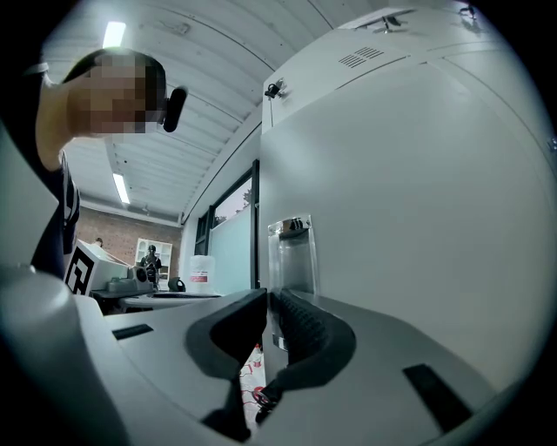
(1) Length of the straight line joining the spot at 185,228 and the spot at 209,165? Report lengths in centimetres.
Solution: Straight-line distance, the spot at 185,228 to the spot at 209,165: 210 cm.
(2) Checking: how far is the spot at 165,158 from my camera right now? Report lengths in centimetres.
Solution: Measured from the camera, the spot at 165,158 is 165 cm away.
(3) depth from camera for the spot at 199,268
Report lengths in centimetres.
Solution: The range from the camera to the spot at 199,268 is 111 cm.
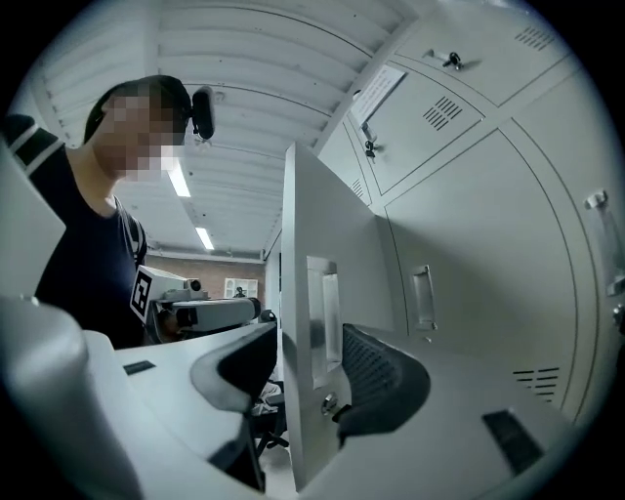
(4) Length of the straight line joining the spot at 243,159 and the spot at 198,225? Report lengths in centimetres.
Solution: Straight-line distance, the spot at 243,159 to the spot at 198,225: 211 cm.
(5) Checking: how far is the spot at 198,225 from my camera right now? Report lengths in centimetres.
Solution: Measured from the camera, the spot at 198,225 is 282 cm away.
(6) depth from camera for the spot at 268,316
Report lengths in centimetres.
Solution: The range from the camera to the spot at 268,316 is 204 cm.
